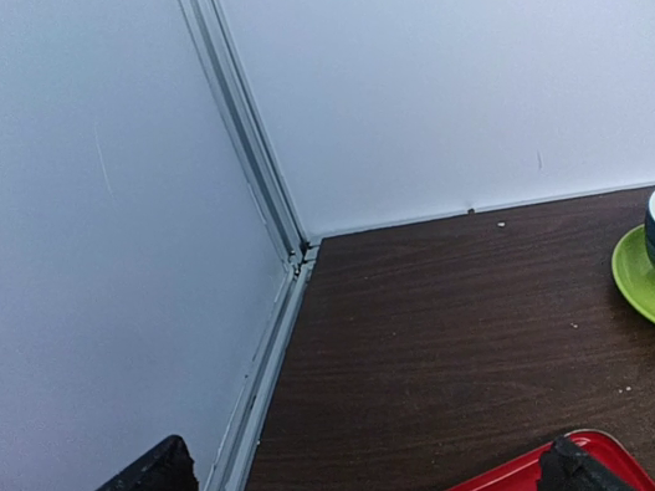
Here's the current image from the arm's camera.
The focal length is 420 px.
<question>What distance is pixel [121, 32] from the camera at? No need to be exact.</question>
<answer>approximately 29 cm</answer>
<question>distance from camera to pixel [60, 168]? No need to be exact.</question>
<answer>approximately 22 cm</answer>
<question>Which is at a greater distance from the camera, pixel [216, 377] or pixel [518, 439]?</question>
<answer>pixel [216, 377]</answer>
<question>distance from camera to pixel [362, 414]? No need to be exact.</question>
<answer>approximately 27 cm</answer>
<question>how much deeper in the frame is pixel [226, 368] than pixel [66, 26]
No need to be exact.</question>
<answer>approximately 13 cm</answer>
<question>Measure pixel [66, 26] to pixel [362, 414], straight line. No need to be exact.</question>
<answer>approximately 34 cm</answer>
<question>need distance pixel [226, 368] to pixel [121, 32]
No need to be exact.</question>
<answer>approximately 30 cm</answer>
